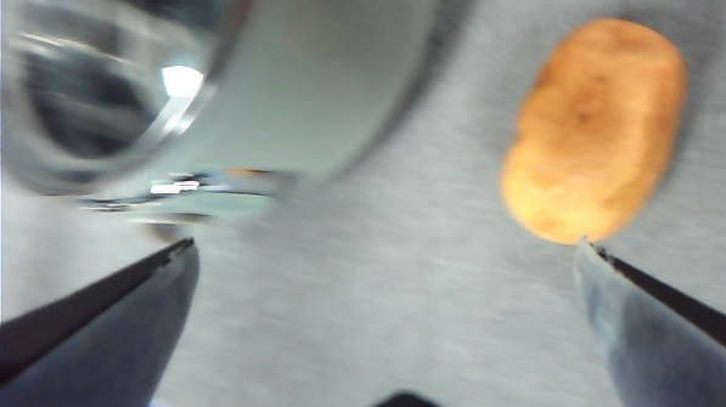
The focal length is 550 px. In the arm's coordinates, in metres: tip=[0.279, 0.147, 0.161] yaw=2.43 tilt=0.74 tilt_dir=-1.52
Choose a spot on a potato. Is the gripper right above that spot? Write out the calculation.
Potato: pixel (595, 130)
Where the gripper would land: (540, 242)
Offset right in the image ≈ 0.027 m
Offset up in the image ≈ 0.043 m
Image right, in the arm's axes = (cos(yaw), sin(yaw)) = (cos(2.43), sin(2.43)) = (-0.757, 0.653)
Image up, in the arm's axes = (-sin(yaw), cos(yaw)) = (-0.653, -0.757)
Move = offset right · image right + offset up · image up = 0.027 · (-0.757, 0.653) + 0.043 · (-0.653, -0.757) = (-0.049, -0.015) m
Target = tip + move = (0.279, 0.147) + (-0.049, -0.015) = (0.230, 0.132) m
Distance to move = √((-0.049)² + (-0.015)²) = 0.051 m
Lined up (within 0.02 m)? 0.051 ≥ 0.02, so no
